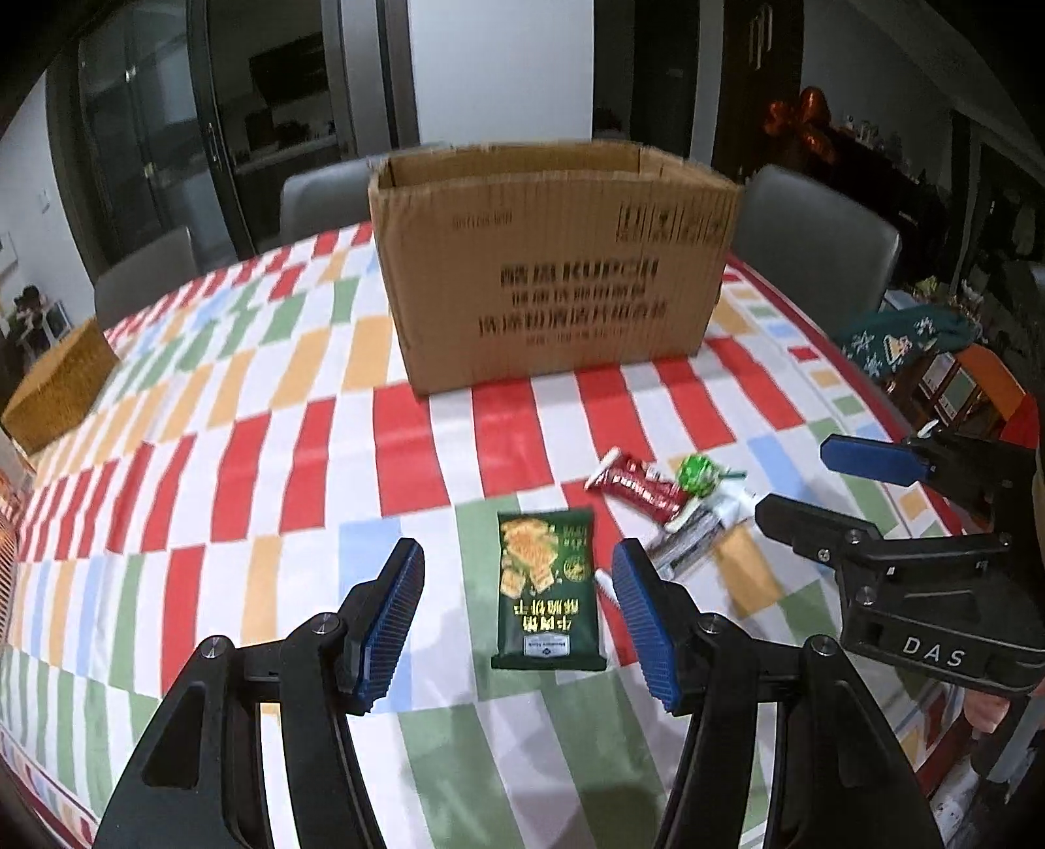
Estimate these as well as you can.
open gripper how much for the small green snack packet seen at (x=546, y=614)? Answer: 45 millimeters
Need the farther of the cardboard box and the small green snack packet seen at (x=546, y=614) from the camera. Answer: the cardboard box
